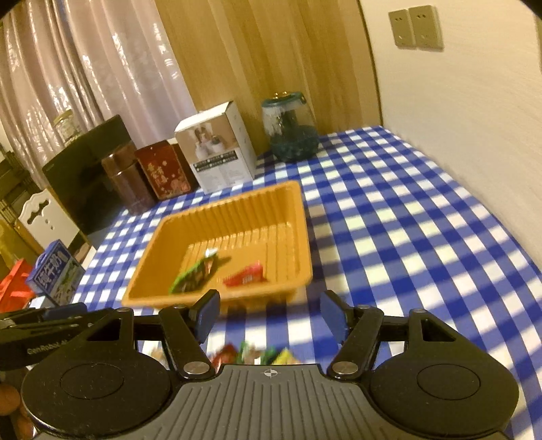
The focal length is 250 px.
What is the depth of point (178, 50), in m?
0.50
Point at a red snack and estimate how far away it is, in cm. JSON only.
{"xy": [253, 274], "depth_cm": 29.9}
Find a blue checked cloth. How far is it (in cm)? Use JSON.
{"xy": [399, 239], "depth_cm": 34.0}
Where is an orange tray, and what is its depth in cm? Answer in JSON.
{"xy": [260, 225], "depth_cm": 44.7}
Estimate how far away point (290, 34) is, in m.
0.50
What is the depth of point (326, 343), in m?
0.26
